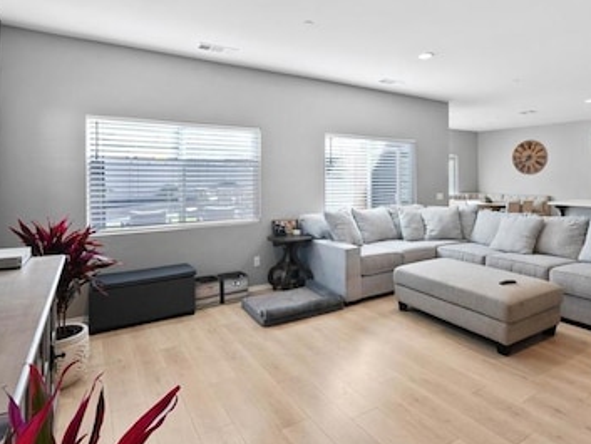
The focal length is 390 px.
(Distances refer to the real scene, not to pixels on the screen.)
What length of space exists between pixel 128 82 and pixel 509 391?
404cm

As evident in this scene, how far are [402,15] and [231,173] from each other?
2501 mm

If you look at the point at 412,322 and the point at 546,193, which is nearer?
the point at 412,322

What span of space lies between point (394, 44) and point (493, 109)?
4225mm

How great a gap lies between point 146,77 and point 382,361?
3358 mm

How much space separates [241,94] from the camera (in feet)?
14.4

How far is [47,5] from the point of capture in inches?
115

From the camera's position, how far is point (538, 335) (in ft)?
10.2

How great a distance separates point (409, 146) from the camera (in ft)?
19.5

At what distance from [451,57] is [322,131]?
1.81 m

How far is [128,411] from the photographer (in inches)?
100

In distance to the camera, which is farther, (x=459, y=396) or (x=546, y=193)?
(x=546, y=193)

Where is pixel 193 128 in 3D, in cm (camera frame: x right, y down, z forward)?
(-106, -103, 423)

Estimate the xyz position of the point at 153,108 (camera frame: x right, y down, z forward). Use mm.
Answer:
(-1389, -1163, 3971)

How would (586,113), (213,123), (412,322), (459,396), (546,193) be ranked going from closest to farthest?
1. (459,396)
2. (412,322)
3. (213,123)
4. (586,113)
5. (546,193)

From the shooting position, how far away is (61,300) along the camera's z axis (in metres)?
2.98

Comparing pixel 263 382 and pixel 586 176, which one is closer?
pixel 263 382

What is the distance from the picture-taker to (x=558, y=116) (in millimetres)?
7279

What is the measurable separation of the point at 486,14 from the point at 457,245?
274cm

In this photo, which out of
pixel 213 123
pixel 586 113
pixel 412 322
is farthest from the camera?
pixel 586 113

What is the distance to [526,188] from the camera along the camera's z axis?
8859 mm

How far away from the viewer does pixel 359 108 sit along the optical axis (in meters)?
5.26

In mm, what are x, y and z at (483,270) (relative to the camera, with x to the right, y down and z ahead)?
(1725, 427, 3456)
